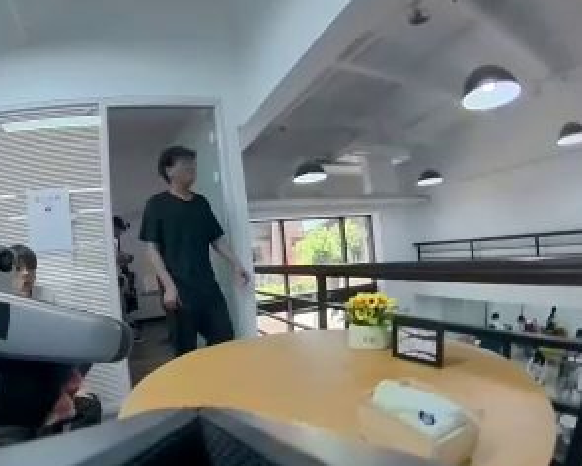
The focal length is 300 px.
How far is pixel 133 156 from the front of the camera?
3398 millimetres

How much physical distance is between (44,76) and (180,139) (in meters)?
1.262

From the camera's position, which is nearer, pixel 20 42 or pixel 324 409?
pixel 324 409

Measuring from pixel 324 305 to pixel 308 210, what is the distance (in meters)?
3.844

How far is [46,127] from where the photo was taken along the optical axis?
1.474 meters

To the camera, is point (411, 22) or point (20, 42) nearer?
point (20, 42)

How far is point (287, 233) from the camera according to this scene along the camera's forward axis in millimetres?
5717

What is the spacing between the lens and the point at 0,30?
51.21 inches

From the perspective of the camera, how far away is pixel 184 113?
2.101 meters

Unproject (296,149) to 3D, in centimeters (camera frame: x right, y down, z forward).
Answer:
(13.2, -143.3, 518.1)

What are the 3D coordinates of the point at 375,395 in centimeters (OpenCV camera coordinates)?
(13.4, 23.1, 41.1)

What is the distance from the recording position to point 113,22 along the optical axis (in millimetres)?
1739

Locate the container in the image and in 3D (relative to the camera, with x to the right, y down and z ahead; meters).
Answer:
(419, 427), at (0.177, 0.237, 0.341)

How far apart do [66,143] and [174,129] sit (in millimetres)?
1047

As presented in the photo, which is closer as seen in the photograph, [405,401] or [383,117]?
[405,401]

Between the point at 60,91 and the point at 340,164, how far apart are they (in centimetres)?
394.7

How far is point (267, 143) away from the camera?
16.162ft

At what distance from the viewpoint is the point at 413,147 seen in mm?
5816
